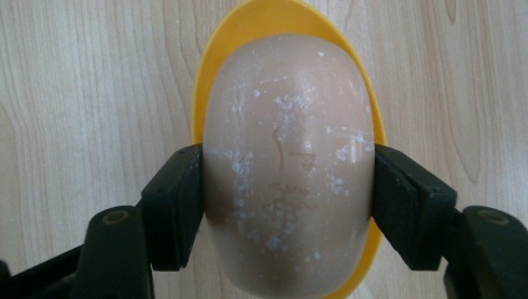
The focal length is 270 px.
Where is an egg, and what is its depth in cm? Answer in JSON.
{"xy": [288, 165], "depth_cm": 7.4}
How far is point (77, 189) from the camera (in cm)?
16.3
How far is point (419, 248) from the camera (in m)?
0.071
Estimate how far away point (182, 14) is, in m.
0.167
